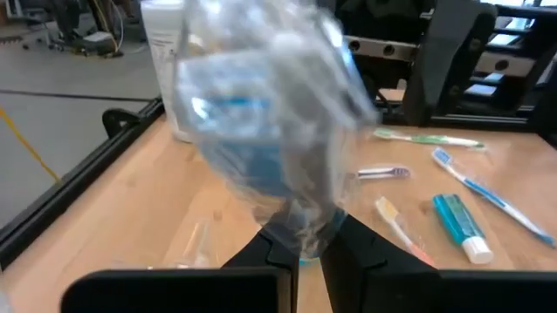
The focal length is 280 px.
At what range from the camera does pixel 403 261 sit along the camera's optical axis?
0.196ft

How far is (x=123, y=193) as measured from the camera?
38.3cm

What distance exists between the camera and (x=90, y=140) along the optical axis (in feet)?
6.81

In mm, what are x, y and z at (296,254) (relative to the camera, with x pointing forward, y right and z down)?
(68, 4, 24)

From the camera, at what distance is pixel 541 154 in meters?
0.45

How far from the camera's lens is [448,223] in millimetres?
323

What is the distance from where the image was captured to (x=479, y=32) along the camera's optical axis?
0.436 feet

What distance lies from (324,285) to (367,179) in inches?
7.09

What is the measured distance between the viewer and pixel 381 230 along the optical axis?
0.33 meters

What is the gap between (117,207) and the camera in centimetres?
36.4

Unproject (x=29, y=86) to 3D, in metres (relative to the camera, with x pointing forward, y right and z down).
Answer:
(2.903, -2.559, -0.717)

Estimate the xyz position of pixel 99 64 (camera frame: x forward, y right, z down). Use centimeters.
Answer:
(348.7, -221.3, -114.2)

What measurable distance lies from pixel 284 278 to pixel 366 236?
0.04 metres

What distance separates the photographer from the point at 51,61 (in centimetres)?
357.5

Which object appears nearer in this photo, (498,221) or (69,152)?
(498,221)

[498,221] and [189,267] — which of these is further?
[498,221]

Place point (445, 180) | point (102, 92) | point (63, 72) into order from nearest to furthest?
point (445, 180) → point (102, 92) → point (63, 72)

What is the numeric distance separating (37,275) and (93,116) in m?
2.53

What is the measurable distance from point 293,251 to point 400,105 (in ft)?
1.82

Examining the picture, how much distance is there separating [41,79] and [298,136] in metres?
4.03

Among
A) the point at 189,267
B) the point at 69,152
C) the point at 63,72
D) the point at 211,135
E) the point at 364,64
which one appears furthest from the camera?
the point at 63,72

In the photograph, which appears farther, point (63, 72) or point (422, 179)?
point (63, 72)

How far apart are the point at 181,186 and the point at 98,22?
4.63 meters
